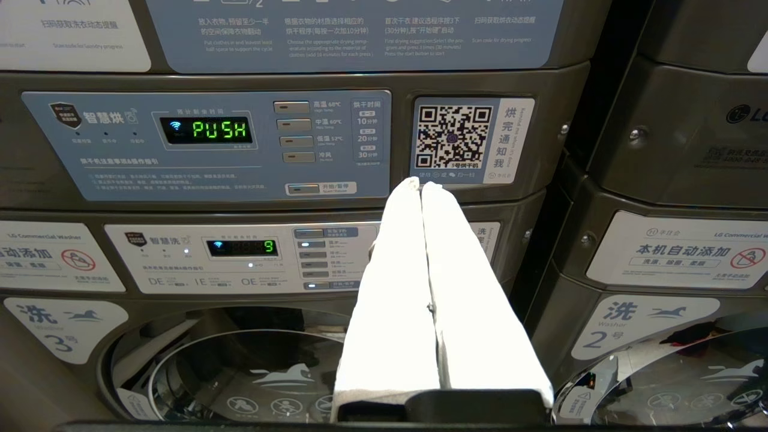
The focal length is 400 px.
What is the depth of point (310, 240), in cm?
40.0
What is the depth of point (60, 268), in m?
0.43
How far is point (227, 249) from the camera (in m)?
0.40
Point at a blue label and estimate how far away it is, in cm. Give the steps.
Location: (228, 36)
Edges: (159, 36), (554, 36)
Span in pixels = 554 − 159 = 395 px
Physical span ≈ 28.0 cm
Distance = focal length × physical span ÷ span in pixels = 400 × 28.0 ÷ 395 = 28.4 cm
